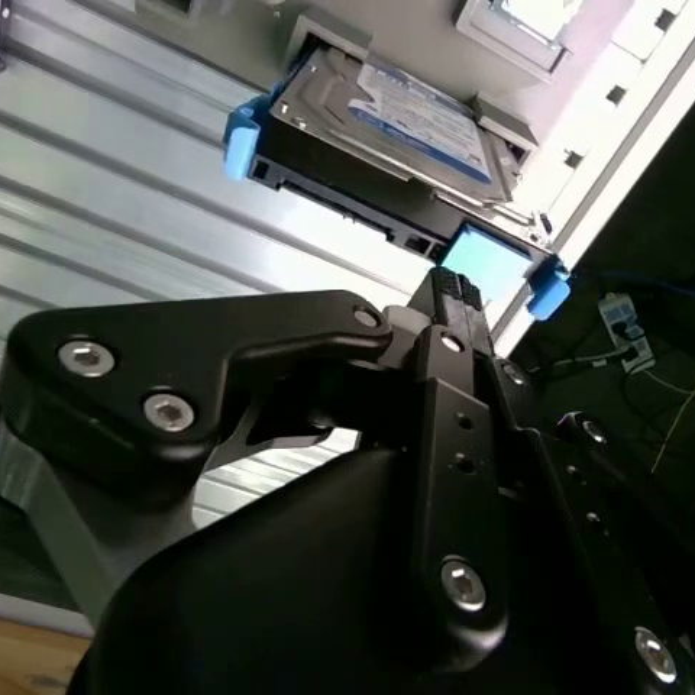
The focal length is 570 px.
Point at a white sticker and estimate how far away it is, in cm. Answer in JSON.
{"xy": [407, 109], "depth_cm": 23.4}
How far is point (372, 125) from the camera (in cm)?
19.8
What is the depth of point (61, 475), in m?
0.069
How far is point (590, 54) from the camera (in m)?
0.289
